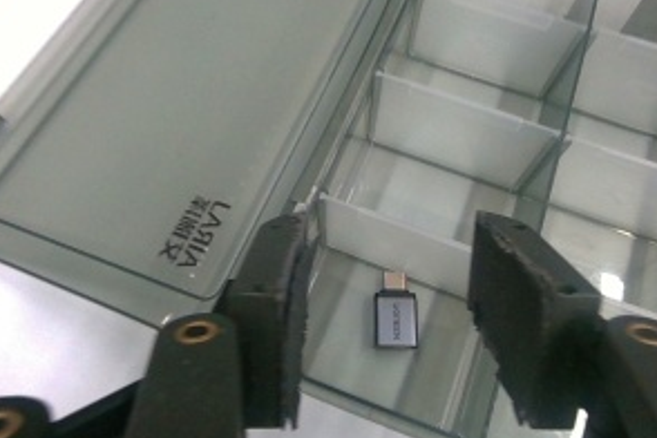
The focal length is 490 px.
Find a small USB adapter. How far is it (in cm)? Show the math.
Location: (394, 313)
Endpoints: (374, 310), (416, 310)
Size in the image = 416 - 374 = 42 px
Real size ≈ 1.5 cm
Distance from the camera = focal length * real size / size in the image = 490 * 1.5 / 42 = 17.5 cm
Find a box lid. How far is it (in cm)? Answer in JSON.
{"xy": [159, 121], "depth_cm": 19.9}
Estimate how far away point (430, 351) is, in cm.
16.7
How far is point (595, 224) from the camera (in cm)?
18.6
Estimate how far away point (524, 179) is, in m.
0.18
